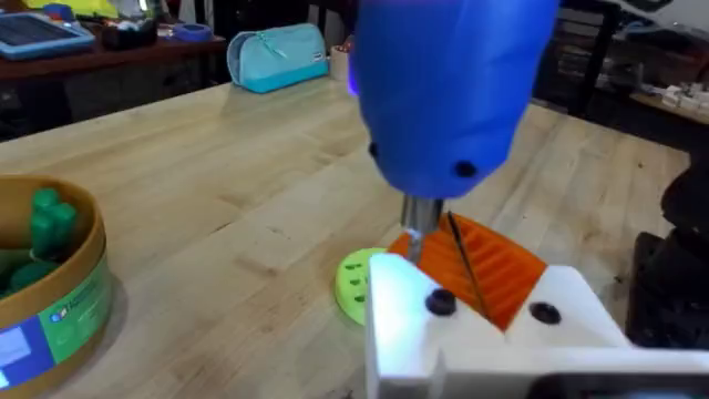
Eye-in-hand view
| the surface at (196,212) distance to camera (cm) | 44 |
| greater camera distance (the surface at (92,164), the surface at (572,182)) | surface at (572,182) |
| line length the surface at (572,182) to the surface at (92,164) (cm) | 66 |
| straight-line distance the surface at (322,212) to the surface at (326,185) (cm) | 6 |
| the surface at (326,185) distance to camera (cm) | 52 |
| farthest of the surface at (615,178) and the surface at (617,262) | surface at (615,178) |
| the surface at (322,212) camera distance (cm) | 47 |
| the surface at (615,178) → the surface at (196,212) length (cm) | 62 |
